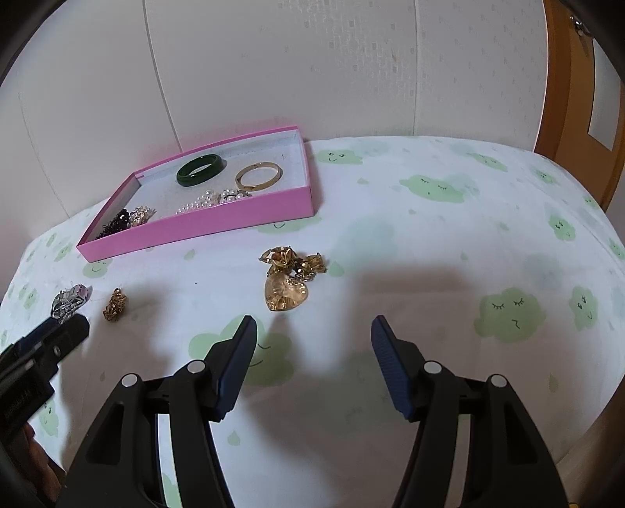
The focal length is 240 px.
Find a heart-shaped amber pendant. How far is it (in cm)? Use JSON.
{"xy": [285, 292], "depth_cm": 15.0}
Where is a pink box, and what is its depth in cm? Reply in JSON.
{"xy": [152, 186], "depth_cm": 31.1}
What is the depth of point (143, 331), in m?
0.144
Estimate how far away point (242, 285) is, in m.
0.165
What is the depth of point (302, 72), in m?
0.259
